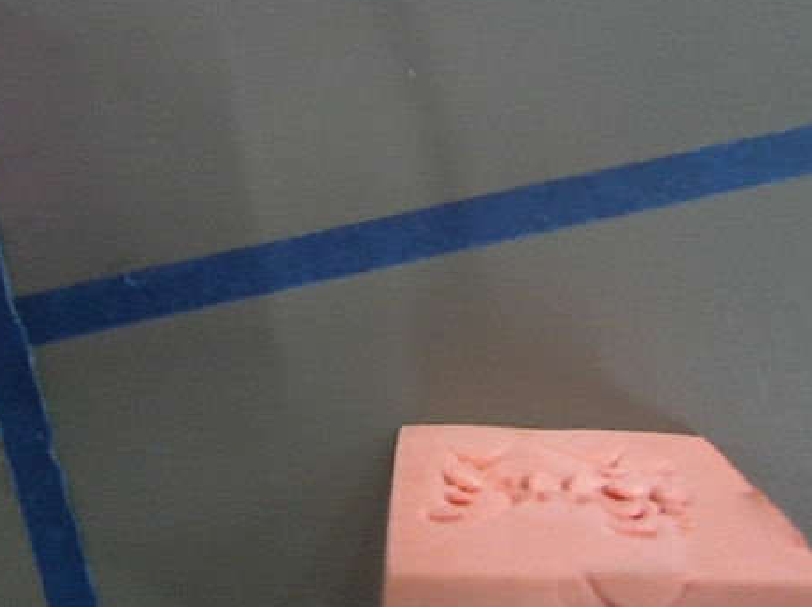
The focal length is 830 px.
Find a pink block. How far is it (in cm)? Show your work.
Location: (519, 528)
Endpoints: (390, 526), (793, 526)
Size in pixels = 793 - 390 = 403 px
Actual size ≈ 6.1 cm
Distance = focal length · actual size / size in pixels = 830 · 6.1 / 403 = 12.6 cm
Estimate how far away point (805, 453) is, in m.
0.172
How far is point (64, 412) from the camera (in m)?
0.159
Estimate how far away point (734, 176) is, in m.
0.167
